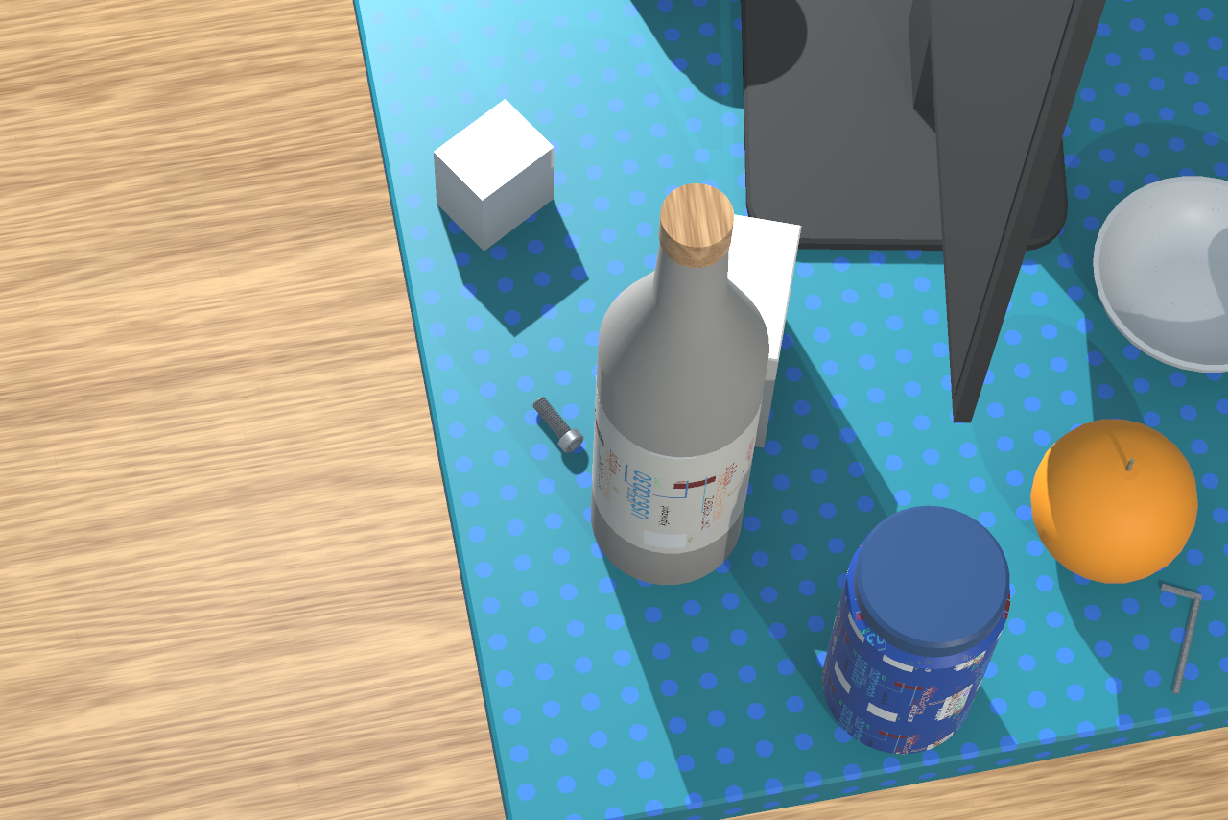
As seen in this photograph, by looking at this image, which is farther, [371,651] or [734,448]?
[371,651]

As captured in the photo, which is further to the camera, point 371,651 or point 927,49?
point 371,651

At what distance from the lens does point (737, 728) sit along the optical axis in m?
1.365

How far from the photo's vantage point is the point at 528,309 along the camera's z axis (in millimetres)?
1463

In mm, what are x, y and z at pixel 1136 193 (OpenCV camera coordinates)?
(272, -113, 1466)

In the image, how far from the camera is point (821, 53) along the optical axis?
1524 millimetres

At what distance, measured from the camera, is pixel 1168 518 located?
1349mm

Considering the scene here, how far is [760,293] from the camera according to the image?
4.457 feet

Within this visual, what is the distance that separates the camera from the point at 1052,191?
1490 mm

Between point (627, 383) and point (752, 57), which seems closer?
point (627, 383)

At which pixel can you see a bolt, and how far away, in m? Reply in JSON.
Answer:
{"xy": [558, 426], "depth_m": 1.423}

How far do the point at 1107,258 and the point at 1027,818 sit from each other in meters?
0.850

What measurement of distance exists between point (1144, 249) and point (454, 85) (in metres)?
0.378

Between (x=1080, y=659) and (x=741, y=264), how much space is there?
0.257 metres

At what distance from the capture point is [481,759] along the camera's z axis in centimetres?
222.1

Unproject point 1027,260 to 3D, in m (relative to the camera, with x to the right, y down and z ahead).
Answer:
(0.217, -0.079, 1.483)

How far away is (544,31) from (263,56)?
3.307ft

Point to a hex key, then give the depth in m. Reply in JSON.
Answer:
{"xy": [1188, 633], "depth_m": 1.389}

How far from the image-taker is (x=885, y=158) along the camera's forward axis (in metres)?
1.496
